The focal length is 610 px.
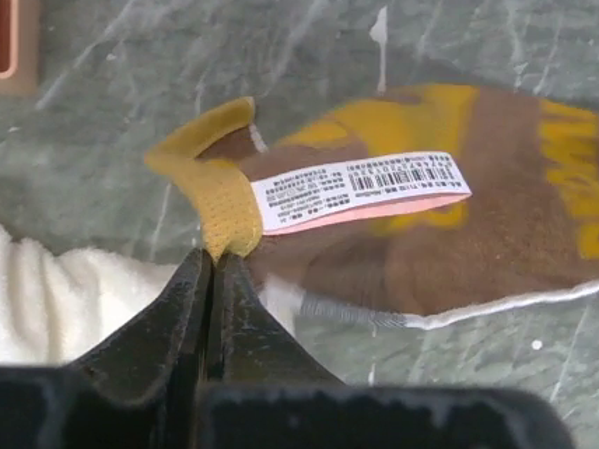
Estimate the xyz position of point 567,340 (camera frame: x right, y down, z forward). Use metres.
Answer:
(0.176, 0.076, 0.422)

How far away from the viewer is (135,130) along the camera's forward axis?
1.033ft

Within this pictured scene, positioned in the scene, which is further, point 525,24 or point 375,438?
point 525,24

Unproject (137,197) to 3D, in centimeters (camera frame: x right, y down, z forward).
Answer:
(-8.8, -1.4, 32.0)

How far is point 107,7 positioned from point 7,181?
0.10 metres

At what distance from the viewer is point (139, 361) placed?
0.08 meters

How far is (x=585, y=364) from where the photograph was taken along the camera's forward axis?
1.408 ft

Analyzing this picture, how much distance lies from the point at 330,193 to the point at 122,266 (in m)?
0.18

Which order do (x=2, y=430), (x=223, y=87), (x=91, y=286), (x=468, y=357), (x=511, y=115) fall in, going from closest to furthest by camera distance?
(x=2, y=430) → (x=91, y=286) → (x=223, y=87) → (x=511, y=115) → (x=468, y=357)

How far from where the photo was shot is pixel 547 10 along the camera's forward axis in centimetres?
38.8

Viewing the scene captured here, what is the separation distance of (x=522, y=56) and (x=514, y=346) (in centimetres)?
18.5

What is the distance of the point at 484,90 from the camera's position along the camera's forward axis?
37.7 cm

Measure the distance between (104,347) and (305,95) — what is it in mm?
276

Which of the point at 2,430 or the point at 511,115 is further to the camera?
the point at 511,115

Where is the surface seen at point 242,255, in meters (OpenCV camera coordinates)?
(-0.014, 0.007, 0.142)

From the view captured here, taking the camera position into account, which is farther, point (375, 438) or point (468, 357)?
point (468, 357)

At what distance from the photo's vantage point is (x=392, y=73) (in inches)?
14.12

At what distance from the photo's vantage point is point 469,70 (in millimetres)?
375

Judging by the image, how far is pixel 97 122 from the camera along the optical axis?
1.011 feet

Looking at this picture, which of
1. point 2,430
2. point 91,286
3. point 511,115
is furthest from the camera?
point 511,115

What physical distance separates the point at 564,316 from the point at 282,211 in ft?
1.07

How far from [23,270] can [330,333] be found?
178 mm

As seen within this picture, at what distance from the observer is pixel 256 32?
1.082 ft
